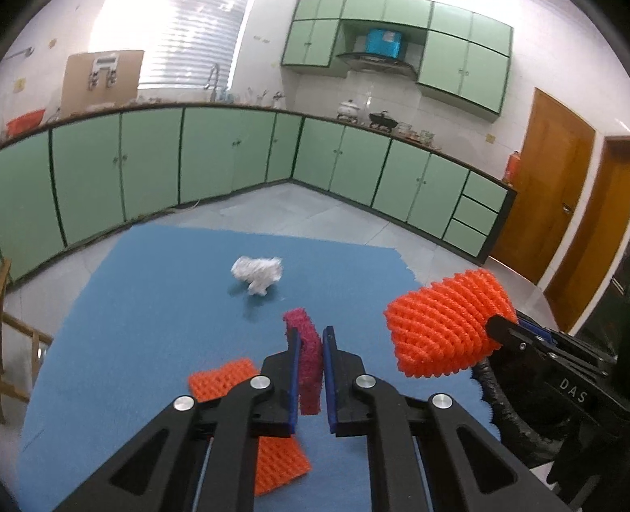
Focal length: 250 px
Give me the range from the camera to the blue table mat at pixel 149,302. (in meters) 0.27 metres
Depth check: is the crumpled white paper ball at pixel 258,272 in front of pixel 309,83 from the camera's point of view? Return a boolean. true
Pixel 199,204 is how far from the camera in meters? 1.69 metres
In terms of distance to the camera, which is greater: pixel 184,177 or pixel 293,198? pixel 293,198
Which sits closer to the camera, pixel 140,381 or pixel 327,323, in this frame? pixel 140,381
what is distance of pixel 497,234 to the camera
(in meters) 1.68 metres
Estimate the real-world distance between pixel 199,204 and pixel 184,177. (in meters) 0.28 metres
